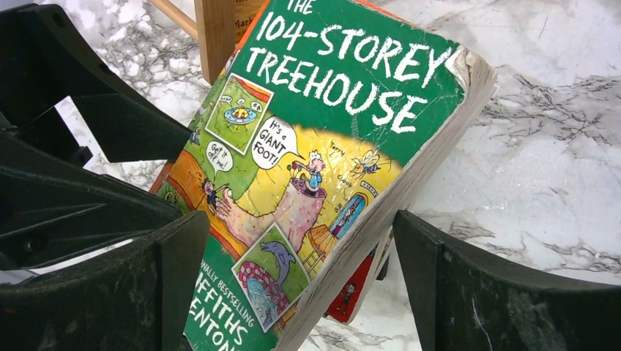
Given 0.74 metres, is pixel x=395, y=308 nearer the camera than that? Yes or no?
yes
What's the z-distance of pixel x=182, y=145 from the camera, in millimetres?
215 millimetres
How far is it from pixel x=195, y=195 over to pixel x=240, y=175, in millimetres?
36 millimetres
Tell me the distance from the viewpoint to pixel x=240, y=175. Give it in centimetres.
16.8 centimetres
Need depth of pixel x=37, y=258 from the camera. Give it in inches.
6.2 inches
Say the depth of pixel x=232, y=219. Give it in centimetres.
16.7 centimetres
